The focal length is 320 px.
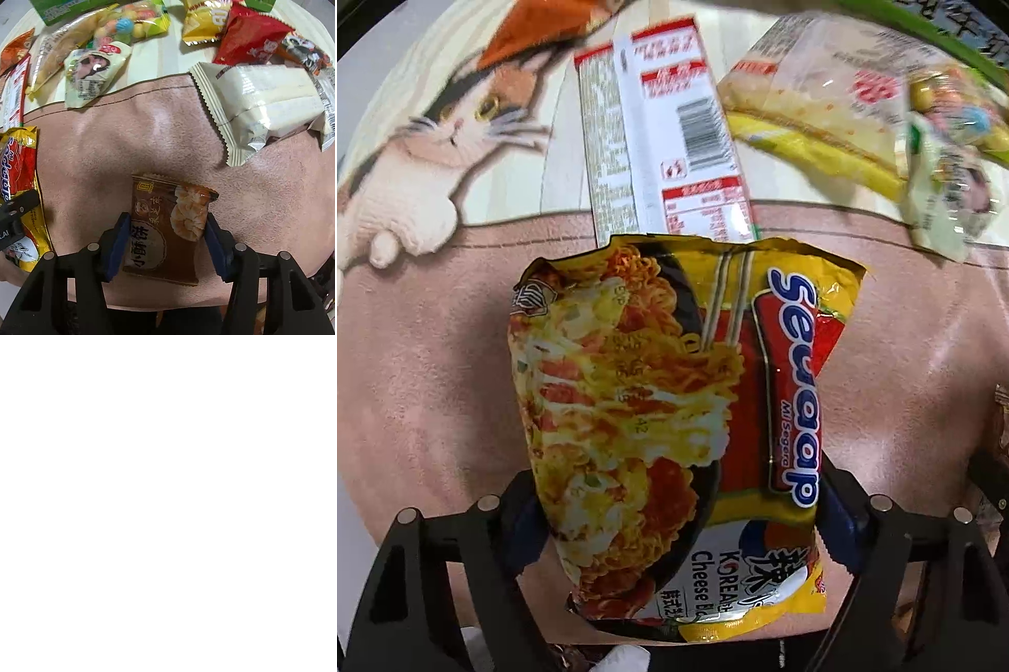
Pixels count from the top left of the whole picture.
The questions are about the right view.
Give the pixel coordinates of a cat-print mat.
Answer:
[423,387]

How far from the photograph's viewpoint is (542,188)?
0.109 m

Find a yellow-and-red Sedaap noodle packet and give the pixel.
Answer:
(665,414)

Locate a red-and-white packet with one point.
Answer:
(665,130)

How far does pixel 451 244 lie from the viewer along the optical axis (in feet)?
0.366

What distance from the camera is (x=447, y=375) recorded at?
4.32 inches

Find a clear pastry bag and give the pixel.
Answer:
(826,104)

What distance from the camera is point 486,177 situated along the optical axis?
0.110m

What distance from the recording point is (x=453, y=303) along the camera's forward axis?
0.111 m

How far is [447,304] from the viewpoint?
0.111 metres

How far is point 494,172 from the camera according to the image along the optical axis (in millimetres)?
110
